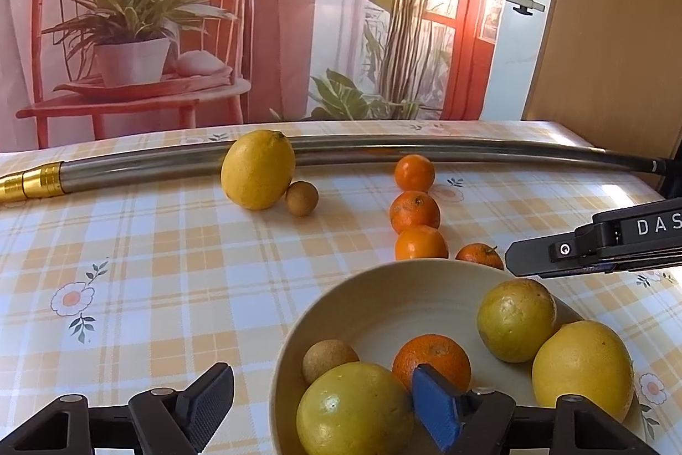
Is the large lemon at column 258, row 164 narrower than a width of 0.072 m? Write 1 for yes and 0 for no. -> 1
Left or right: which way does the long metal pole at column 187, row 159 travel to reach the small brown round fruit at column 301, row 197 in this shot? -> right
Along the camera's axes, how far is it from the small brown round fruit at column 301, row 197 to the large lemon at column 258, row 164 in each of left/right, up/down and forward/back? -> 0.029 m to the left / 0.020 m up / 0.022 m back
